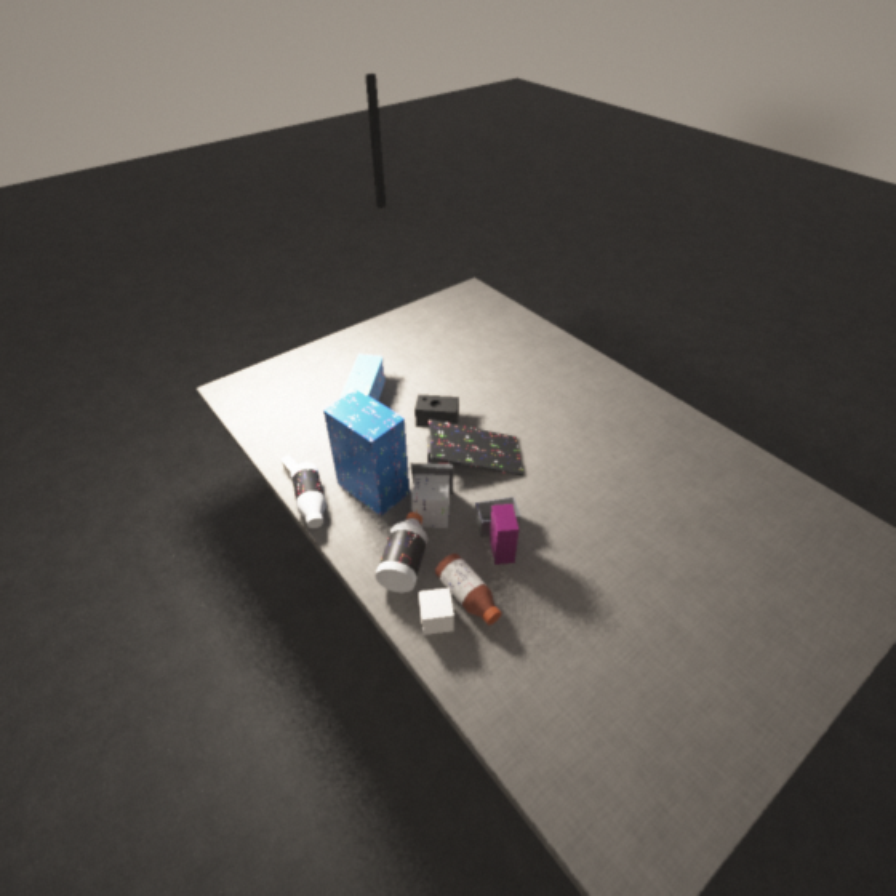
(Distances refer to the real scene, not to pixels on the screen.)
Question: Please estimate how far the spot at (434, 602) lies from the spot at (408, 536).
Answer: approx. 13 cm

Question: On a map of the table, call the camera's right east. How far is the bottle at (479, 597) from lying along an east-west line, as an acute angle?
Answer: approx. 54 deg

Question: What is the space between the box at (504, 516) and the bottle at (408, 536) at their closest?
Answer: approx. 12 cm

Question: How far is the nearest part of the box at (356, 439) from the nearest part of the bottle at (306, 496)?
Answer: approx. 3 cm

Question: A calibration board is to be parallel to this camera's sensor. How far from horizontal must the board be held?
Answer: approx. 46 deg

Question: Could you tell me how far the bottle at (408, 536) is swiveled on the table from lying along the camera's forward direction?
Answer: approx. 12 deg

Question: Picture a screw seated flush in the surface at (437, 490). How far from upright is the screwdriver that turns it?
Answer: approx. 0 deg

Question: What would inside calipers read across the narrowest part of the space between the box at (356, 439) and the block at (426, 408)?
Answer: approx. 15 cm

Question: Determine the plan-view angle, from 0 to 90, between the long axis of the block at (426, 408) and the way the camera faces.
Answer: approx. 83 deg

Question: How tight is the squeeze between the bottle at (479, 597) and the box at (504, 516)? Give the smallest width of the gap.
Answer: approx. 5 cm

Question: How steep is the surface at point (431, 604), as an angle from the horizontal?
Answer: approx. 0 deg

